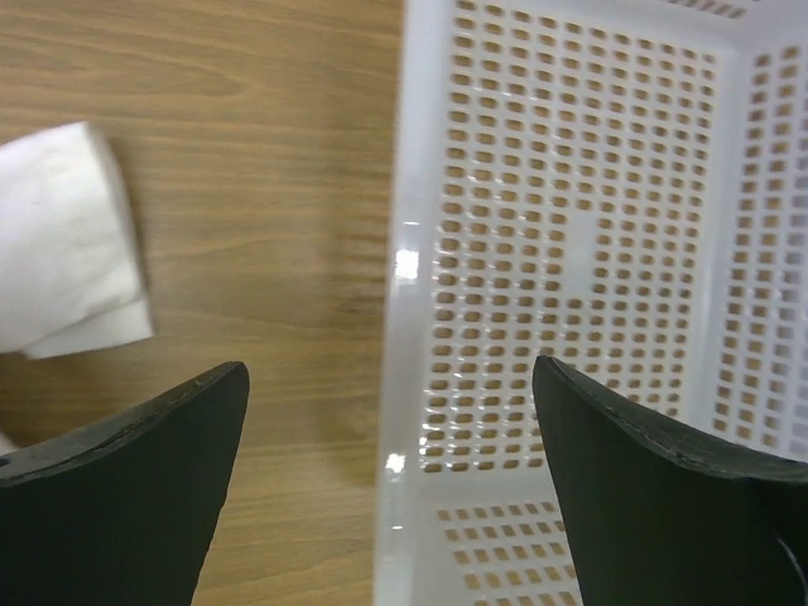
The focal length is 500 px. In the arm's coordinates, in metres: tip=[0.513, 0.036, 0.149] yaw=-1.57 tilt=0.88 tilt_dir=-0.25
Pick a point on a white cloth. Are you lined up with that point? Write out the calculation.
White cloth: pixel (73, 297)
Spot straight below the gripper: (333, 337)
Error right in the image ≈ -0.115 m
Error up in the image ≈ 0.023 m
Image right, in the arm's axes = (cos(yaw), sin(yaw)) = (cos(-1.57), sin(-1.57)) = (0.001, -1.000)
Image up, in the arm's axes = (-sin(yaw), cos(yaw)) = (1.000, 0.001)
Move = error right × image right + error up × image up = -0.115 × (0.001, -1.000) + 0.023 × (1.000, 0.001) = (0.023, 0.115) m
Goal = tip + move = (0.513, 0.036) + (0.023, 0.115) = (0.536, 0.151) m
Length of the move = √(0.023² + 0.115²) = 0.117 m
Lined up (within 0.02 m)? 0.117 ≥ 0.02, so no
